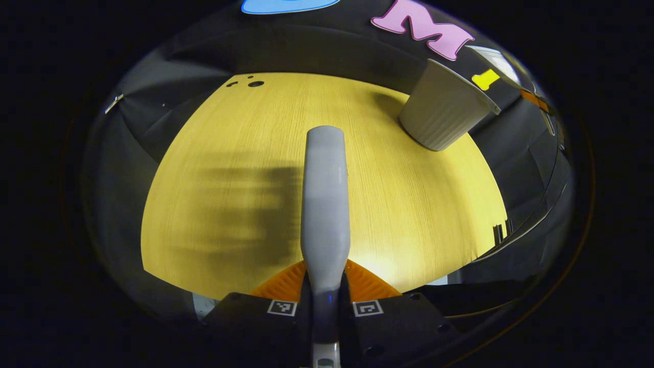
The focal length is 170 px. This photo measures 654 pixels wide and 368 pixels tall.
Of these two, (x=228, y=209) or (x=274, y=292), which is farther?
(x=228, y=209)

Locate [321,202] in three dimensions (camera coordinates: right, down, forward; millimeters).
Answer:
(-4, 11, 108)

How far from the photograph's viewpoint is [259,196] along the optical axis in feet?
0.646

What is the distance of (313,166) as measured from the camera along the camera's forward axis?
0.118 meters

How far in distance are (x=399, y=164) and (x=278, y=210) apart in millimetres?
212

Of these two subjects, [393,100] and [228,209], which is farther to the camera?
[393,100]

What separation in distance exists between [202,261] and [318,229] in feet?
0.587

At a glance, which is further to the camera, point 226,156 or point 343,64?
point 343,64

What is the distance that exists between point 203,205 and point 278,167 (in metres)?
0.126

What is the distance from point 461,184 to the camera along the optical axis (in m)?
0.278

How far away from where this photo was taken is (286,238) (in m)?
0.181

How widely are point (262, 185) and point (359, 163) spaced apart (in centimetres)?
14.7

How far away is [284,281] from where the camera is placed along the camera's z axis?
95 millimetres

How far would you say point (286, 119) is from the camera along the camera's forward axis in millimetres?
261

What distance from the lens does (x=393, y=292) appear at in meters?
0.078

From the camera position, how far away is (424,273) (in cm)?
18.2

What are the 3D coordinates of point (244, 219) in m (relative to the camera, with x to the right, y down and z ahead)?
(-0.102, 0.045, 0.181)

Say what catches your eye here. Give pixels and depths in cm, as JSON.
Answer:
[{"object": "broom", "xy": [325, 199], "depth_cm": 10.9}, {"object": "desk", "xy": [230, 204], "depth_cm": 18.5}]
